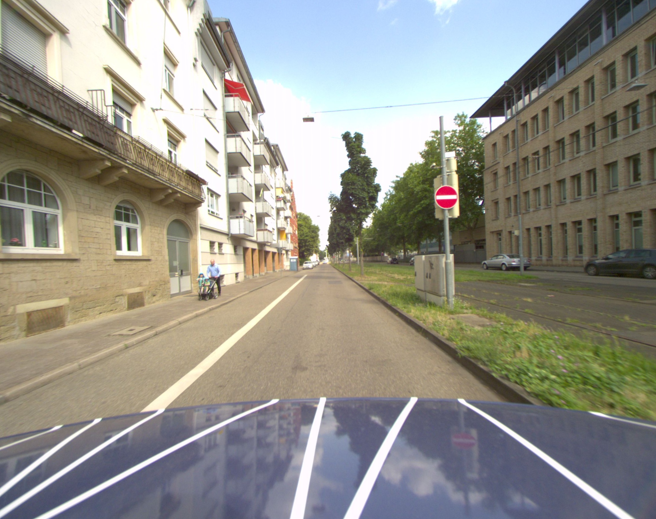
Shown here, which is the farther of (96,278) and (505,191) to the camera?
(505,191)

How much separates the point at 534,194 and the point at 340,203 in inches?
749

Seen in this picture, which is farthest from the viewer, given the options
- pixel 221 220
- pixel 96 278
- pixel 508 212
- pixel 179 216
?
pixel 508 212

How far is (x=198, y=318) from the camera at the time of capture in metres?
8.42

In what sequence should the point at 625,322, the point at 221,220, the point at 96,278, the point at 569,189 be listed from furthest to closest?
1. the point at 569,189
2. the point at 221,220
3. the point at 96,278
4. the point at 625,322

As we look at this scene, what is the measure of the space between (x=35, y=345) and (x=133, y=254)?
4709 mm

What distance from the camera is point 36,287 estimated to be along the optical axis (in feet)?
19.7

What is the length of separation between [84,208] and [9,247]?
190 cm

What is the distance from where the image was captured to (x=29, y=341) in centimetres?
580

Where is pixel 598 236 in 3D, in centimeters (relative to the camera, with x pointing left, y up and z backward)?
(-1908, 160, -1946)

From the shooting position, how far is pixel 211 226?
1575cm

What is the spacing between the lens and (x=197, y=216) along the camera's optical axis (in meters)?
13.9

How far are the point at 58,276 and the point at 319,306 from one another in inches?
284

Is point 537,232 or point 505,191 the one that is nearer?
point 537,232

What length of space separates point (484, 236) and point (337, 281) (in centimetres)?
2862

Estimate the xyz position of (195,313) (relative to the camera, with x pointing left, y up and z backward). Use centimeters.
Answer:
(448, -183, -891)

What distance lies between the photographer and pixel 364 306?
939 cm

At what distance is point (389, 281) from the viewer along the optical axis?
1710cm

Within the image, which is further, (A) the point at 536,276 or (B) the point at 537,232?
(B) the point at 537,232

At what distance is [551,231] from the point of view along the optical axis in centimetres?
2395

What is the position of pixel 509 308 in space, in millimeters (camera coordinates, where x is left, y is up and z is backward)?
(-5257, -1423, -7911)

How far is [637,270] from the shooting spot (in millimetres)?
13060

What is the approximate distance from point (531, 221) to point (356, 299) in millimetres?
23679
